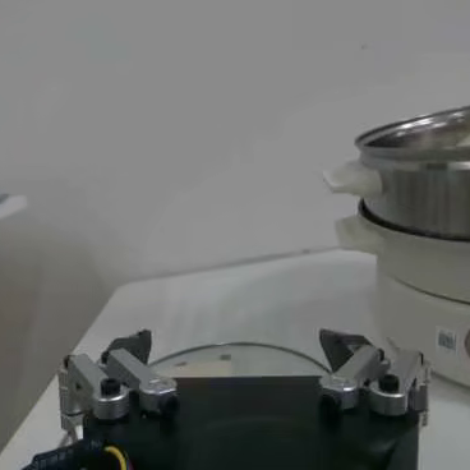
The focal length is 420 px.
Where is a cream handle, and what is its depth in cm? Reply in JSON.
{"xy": [354, 180], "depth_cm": 39.2}
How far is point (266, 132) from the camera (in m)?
0.705
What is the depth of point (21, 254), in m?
0.820
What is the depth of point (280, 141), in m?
0.707
